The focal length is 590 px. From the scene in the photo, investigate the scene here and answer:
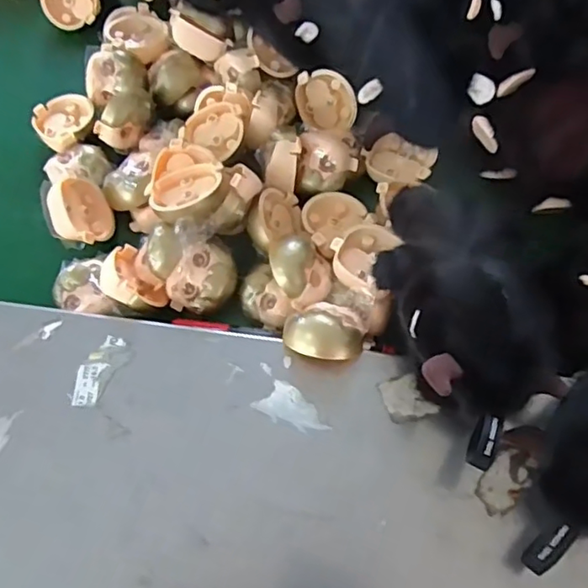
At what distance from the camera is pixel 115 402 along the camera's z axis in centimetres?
34.1

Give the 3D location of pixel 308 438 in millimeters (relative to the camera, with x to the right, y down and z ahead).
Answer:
(8, 82, 332)

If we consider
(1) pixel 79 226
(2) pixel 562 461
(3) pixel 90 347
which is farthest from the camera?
(1) pixel 79 226

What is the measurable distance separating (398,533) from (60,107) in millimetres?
396

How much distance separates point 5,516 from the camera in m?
0.315

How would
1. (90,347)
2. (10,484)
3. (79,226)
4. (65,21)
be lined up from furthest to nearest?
(65,21) > (79,226) > (90,347) > (10,484)

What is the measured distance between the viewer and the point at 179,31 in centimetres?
44.3

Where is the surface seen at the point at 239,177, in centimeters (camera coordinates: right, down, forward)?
(-3.5, -7.4, 37.6)

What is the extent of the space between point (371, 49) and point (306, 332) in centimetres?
20.4

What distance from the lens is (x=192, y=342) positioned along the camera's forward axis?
35.5cm

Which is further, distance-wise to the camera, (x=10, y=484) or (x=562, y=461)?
(x=10, y=484)

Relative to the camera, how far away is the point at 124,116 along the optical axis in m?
0.429

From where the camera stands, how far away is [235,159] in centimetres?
41.0

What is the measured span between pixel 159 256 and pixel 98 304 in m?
0.054

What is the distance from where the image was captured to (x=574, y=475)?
285 mm

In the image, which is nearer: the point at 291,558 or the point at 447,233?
the point at 291,558

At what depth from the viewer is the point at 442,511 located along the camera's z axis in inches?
12.47

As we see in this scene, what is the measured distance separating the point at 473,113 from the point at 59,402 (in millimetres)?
323

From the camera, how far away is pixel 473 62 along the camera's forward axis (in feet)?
1.259

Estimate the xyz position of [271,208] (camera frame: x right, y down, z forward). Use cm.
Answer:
(-1.6, -5.8, 40.4)

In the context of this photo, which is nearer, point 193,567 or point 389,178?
point 193,567

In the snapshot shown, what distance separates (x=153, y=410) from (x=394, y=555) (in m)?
0.154

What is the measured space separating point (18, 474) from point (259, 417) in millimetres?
139
